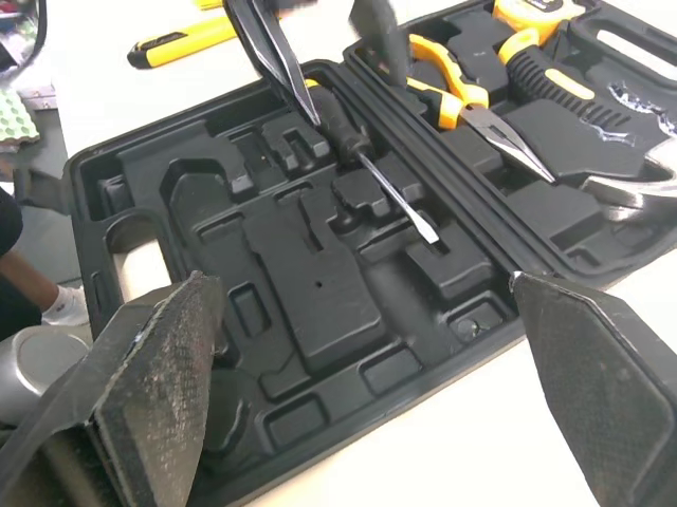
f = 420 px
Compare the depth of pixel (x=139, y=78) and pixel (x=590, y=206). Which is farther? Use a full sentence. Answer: Of pixel (x=139, y=78) and pixel (x=590, y=206), the more distant from the viewpoint is pixel (x=139, y=78).
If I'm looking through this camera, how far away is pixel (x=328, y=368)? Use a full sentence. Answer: The z-distance from the camera to pixel (x=328, y=368) is 17.7 centimeters.
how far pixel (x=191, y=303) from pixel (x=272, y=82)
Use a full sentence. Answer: The actual distance between pixel (x=191, y=303) and pixel (x=272, y=82) is close to 16.9 centimeters.
